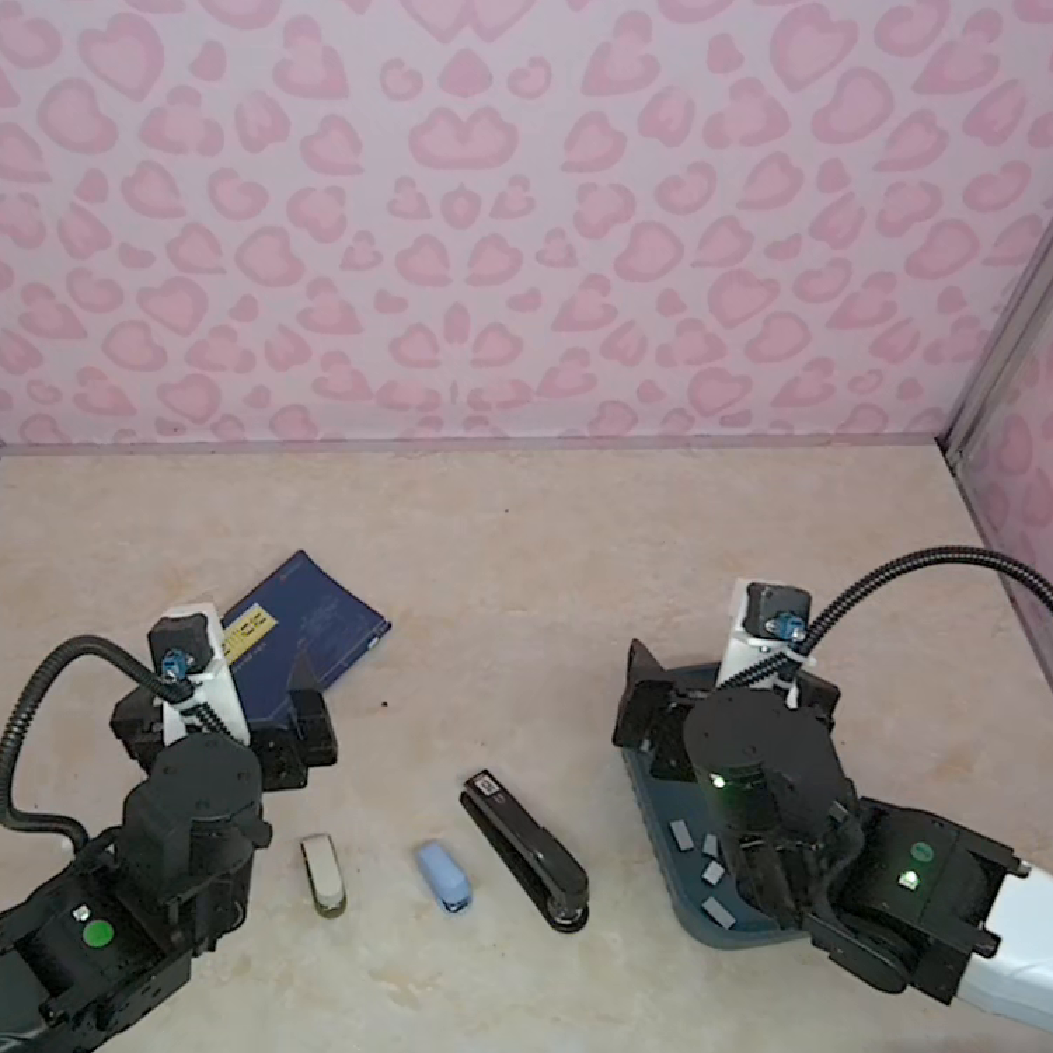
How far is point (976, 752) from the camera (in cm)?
98.0
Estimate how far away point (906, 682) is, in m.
1.033
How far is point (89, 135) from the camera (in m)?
0.976
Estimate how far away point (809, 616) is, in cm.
61.5
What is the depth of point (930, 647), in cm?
105.8
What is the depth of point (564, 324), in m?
1.142
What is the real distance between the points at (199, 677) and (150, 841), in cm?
11.7
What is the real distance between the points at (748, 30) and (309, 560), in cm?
64.1
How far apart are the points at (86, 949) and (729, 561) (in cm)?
80.1
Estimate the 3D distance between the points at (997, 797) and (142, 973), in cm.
79.2
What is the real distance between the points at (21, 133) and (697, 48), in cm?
61.8
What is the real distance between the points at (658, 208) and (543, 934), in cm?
69.2
